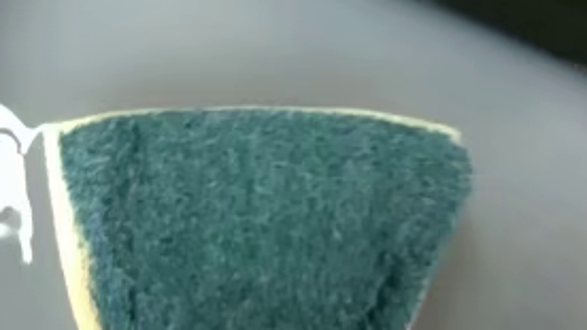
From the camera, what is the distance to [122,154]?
0.289 ft

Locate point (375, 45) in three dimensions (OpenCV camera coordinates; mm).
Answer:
(13, -19, 119)

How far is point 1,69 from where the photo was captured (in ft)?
0.35

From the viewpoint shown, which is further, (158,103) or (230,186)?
(158,103)

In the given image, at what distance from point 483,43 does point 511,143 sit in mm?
17

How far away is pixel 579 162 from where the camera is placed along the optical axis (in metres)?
0.12

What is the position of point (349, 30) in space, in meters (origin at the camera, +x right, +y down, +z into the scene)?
(0.009, -0.022, 0.119)

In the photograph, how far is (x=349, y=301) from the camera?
0.290 feet

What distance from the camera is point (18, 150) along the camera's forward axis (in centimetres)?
10.7

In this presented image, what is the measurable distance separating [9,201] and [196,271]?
3.9 centimetres

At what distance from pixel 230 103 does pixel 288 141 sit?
0.03 m

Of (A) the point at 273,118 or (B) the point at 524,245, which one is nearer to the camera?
(A) the point at 273,118

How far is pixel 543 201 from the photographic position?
12.0cm

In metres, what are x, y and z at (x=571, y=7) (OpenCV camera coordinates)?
(0.041, -0.023, 0.109)

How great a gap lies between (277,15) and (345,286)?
5.0 centimetres

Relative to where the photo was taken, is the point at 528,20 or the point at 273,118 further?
the point at 528,20

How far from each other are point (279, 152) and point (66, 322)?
1.79 inches

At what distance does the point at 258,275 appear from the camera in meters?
0.09

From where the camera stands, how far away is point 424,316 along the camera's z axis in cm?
11.4

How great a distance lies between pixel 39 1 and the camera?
0.11 meters

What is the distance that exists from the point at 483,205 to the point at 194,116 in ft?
0.18
